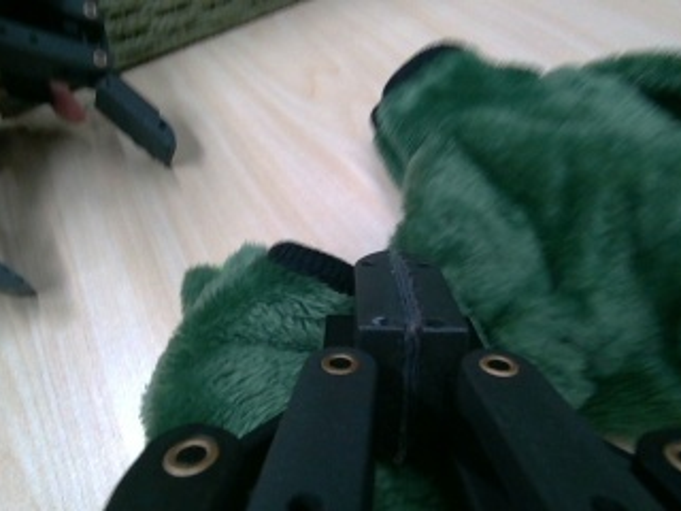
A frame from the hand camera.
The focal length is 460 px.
Question: Under 4.7 cm from the camera, point (x=258, y=314)? (yes/no)
Answer: no

Question: in the picture how much farther away point (x=201, y=220) is than the fleece near (x=586, y=192)
Report lengths in cm. Use a full sentence.
Answer: Relative to the camera, point (x=201, y=220) is deeper than the fleece near (x=586, y=192) by 7.6 cm.

Question: Say which is more distant from the camera: point (x=626, y=326) or point (x=471, y=39). Use a full sentence.
Answer: Of point (x=626, y=326) and point (x=471, y=39), the camera is farther from point (x=471, y=39).

